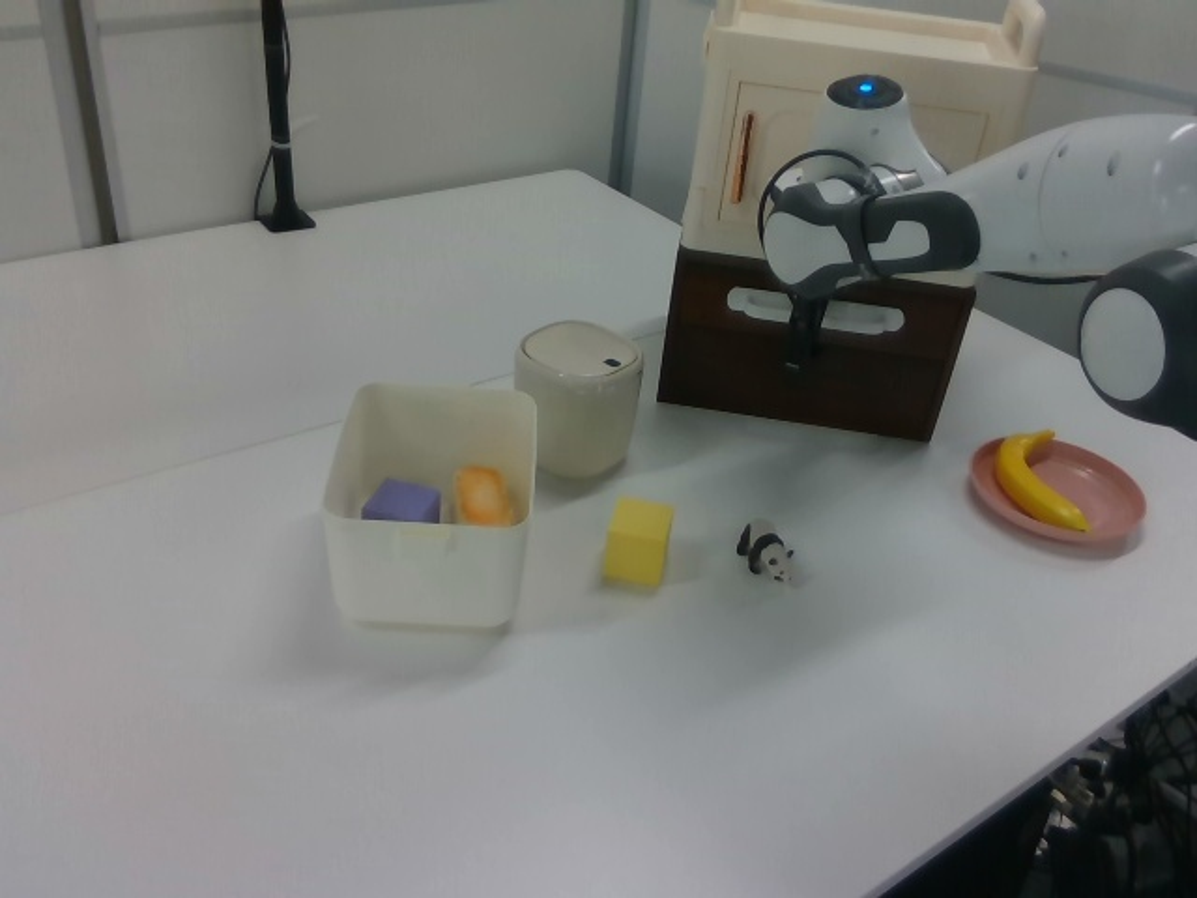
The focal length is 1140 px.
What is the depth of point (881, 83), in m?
1.036
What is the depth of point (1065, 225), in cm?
77.2
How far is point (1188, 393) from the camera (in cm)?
64.9
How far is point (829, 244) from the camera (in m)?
0.955
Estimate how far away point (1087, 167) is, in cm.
75.1
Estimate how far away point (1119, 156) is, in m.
0.731
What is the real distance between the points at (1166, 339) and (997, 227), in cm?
20.4
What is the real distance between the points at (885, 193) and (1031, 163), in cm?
20.6
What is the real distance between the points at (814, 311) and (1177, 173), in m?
0.527
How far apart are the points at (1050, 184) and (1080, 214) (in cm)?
3.5
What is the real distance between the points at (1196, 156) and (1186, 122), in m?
0.030
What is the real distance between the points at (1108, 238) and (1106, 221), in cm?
1.2
